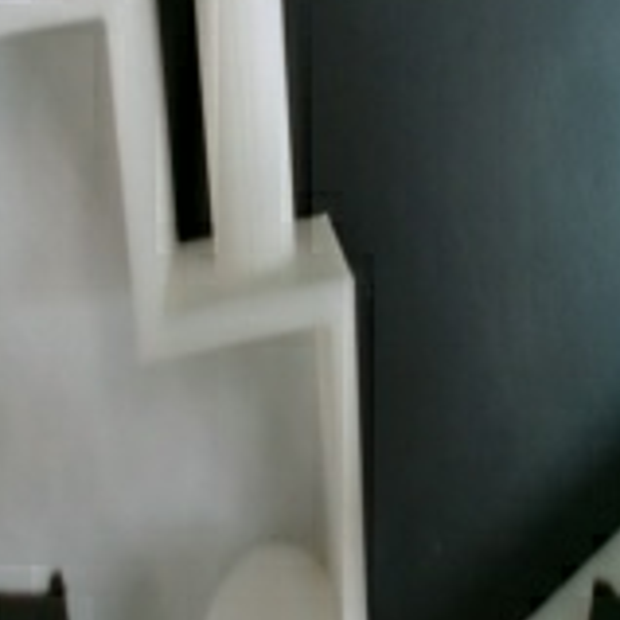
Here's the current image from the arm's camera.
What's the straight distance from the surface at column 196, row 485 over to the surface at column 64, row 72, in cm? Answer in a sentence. The segment joining the surface at column 196, row 485 and the surface at column 64, row 72 has a length of 5.4 cm.
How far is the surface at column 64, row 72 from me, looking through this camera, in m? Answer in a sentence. From the lens, the surface at column 64, row 72 is about 0.115 m away.
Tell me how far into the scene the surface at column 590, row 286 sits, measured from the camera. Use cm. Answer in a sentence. The depth of the surface at column 590, row 286 is 13.8 cm.
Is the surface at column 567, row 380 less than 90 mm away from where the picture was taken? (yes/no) no
